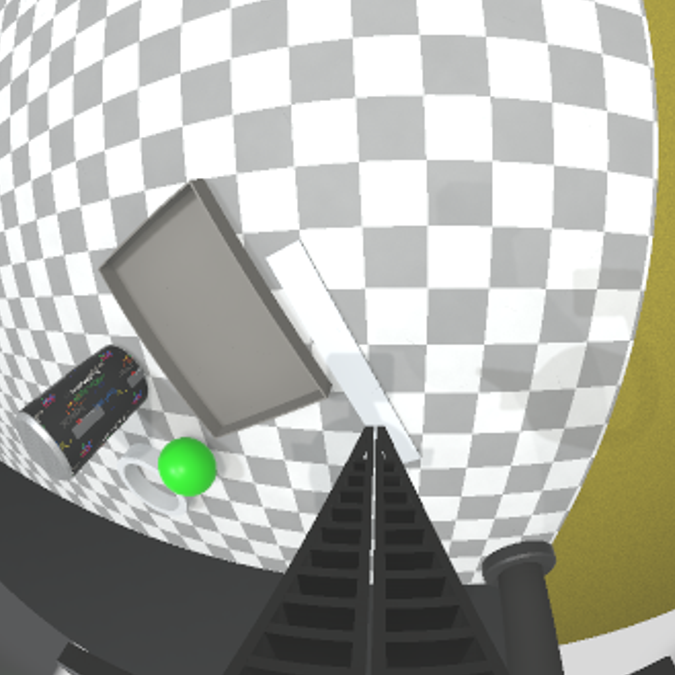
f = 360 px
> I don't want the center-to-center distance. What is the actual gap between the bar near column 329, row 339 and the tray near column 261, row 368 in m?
0.007 metres
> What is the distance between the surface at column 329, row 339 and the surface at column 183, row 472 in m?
0.176 metres
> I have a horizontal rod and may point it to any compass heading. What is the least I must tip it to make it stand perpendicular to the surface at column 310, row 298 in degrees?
90°
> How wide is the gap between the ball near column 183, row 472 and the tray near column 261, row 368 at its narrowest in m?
0.021 metres
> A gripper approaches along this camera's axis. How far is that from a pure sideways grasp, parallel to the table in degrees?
62°
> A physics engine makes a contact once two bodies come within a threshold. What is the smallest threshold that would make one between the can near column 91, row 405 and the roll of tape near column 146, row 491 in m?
0.059 metres
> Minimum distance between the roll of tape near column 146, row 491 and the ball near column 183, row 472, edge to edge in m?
0.024 metres
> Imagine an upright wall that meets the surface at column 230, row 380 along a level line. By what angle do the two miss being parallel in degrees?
90°
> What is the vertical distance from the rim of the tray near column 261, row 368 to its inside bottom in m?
0.016 metres
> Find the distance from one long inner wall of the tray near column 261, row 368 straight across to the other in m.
0.115 metres
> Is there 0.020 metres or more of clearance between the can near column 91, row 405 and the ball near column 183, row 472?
yes
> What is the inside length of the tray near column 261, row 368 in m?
0.170 metres
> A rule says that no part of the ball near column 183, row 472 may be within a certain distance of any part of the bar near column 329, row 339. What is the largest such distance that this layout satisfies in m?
0.145 metres
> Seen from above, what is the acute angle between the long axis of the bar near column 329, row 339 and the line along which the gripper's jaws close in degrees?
63°
